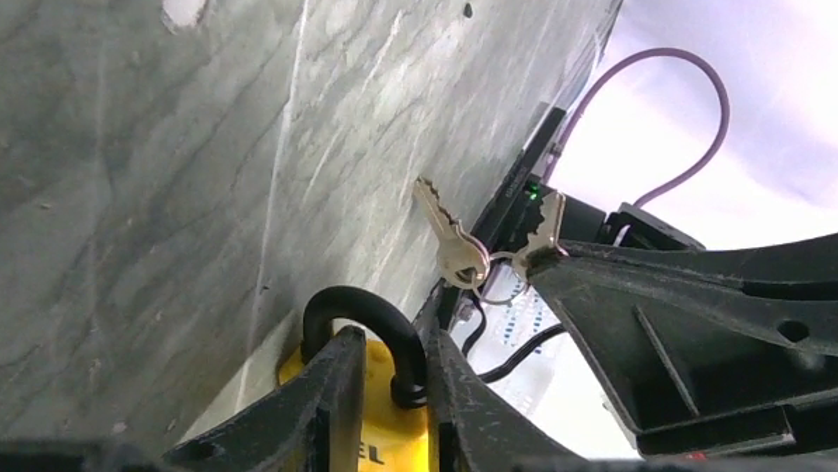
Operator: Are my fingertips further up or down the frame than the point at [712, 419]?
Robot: up
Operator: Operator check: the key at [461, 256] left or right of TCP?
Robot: right
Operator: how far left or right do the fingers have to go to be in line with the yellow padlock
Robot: left by 0.1 cm
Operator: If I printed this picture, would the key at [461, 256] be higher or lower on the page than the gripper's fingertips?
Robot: higher
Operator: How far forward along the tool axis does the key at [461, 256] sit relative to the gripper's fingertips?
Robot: 5.1 cm
